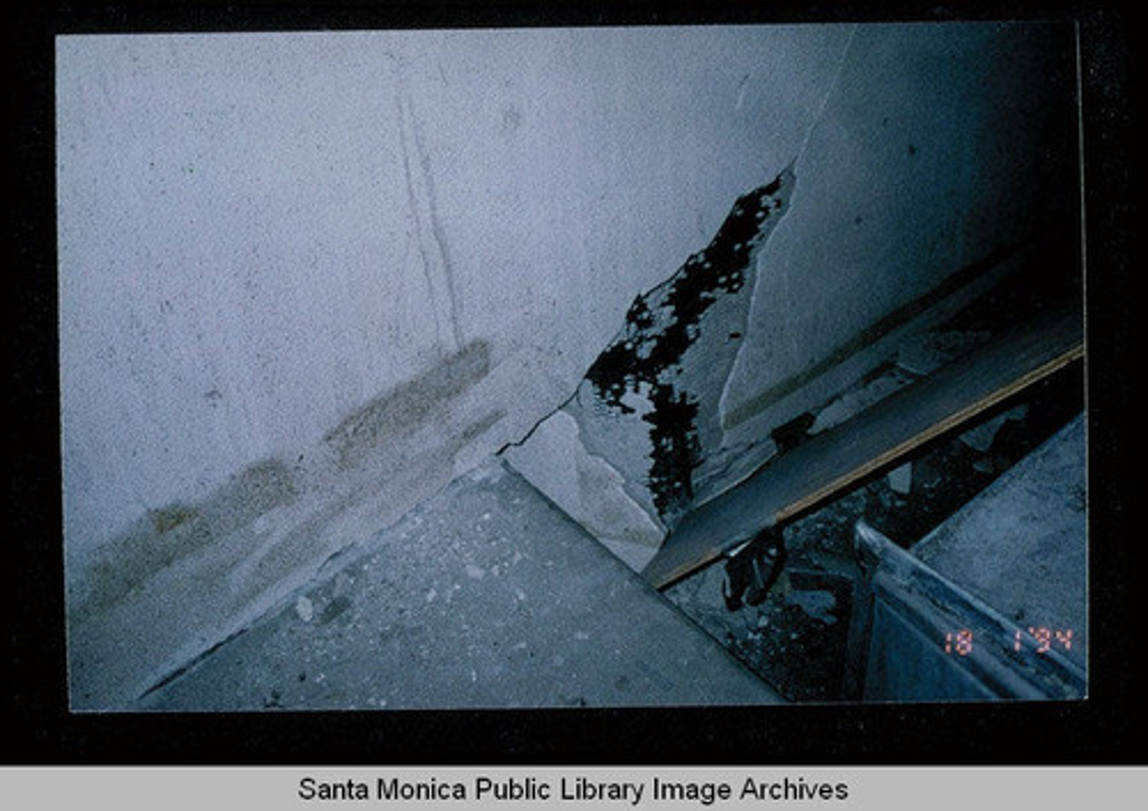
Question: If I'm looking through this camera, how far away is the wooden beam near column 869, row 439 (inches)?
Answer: Around 62.2 inches.

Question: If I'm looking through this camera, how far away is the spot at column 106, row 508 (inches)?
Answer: Around 44.9 inches.

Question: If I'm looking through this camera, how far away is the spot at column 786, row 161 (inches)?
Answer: Around 59.3 inches.

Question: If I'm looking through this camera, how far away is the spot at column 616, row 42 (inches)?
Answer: Around 46.8 inches.

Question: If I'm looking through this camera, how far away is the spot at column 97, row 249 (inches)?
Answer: Around 39.2 inches.

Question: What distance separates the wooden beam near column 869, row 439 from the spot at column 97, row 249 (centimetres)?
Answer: Around 145.1 centimetres.

